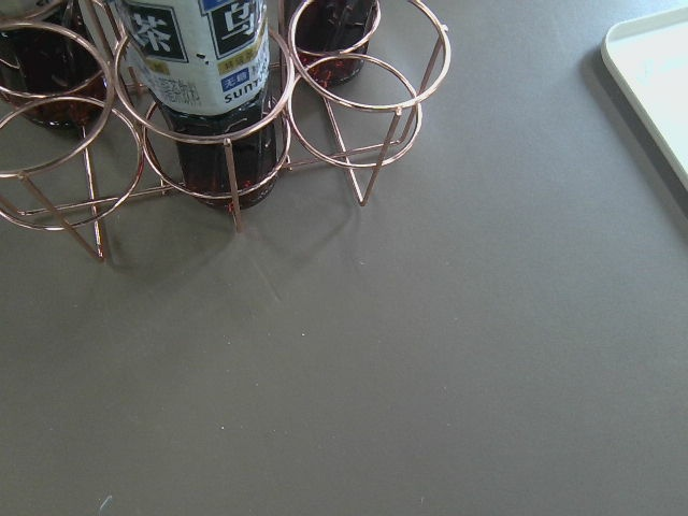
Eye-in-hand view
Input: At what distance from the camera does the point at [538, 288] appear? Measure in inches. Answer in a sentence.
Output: From the lens, the point at [538, 288] is about 14.2 in away.
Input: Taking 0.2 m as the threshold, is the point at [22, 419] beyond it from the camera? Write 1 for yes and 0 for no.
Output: 1
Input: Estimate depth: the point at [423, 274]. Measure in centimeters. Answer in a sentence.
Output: The point at [423, 274] has a depth from the camera of 35.2 cm.
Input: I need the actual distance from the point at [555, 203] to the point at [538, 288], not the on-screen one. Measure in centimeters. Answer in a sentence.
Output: The distance separating the point at [555, 203] and the point at [538, 288] is roughly 7.3 cm.
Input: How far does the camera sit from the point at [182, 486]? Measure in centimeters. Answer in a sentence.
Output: From where the picture was taken, the point at [182, 486] is about 28.7 cm away.
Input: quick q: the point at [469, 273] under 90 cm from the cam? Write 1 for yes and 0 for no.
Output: 1
